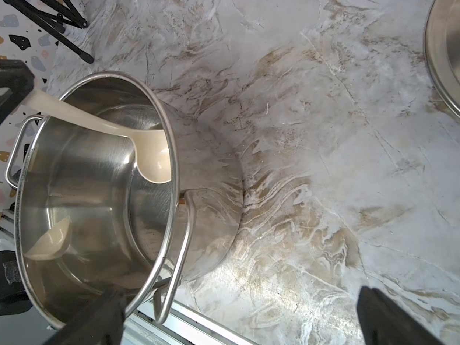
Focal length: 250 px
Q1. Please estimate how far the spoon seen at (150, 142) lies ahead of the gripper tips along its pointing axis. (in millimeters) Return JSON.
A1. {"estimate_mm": 240}

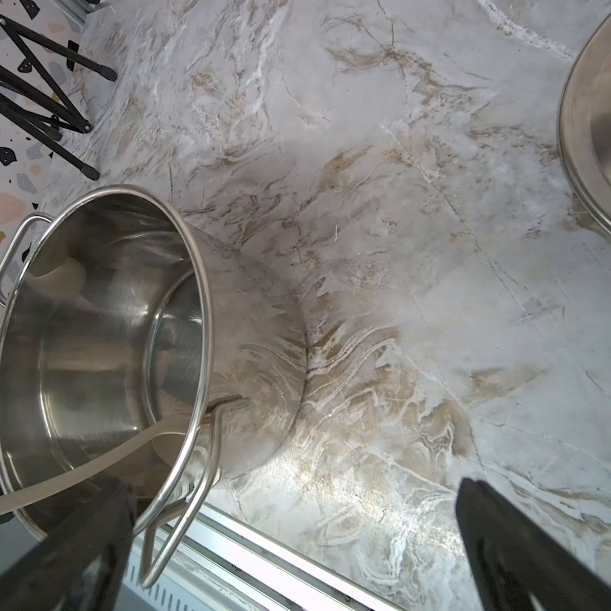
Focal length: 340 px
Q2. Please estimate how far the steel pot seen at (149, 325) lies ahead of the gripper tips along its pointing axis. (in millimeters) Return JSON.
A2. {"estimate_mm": 323}

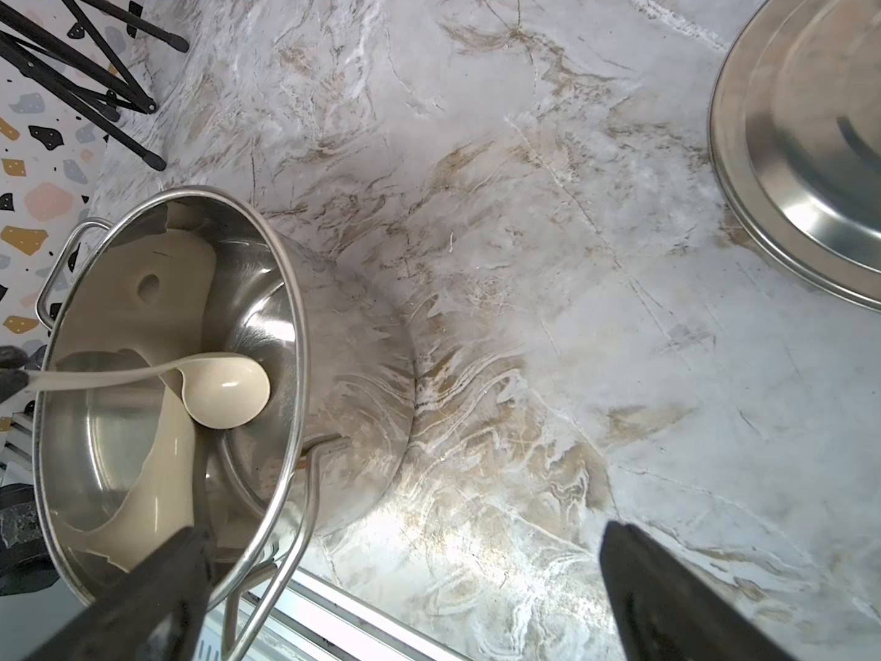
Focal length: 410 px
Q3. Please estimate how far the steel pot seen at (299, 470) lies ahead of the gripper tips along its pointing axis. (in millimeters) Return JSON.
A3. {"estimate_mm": 98}

